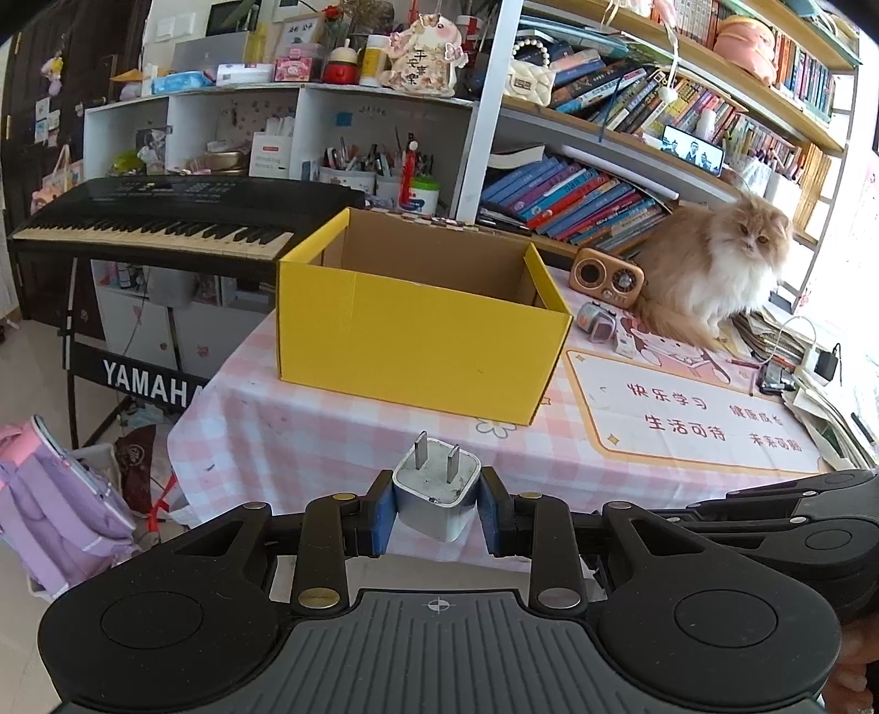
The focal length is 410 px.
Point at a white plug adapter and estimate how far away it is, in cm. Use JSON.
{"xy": [436, 494], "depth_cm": 13.3}
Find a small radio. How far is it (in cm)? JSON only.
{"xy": [607, 274], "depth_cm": 70.5}
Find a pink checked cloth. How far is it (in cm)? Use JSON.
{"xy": [329, 433], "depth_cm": 35.9}
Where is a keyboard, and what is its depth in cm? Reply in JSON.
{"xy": [164, 219], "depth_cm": 64.8}
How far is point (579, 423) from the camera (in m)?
0.407
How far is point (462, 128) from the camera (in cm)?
93.8
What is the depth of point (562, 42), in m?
0.611
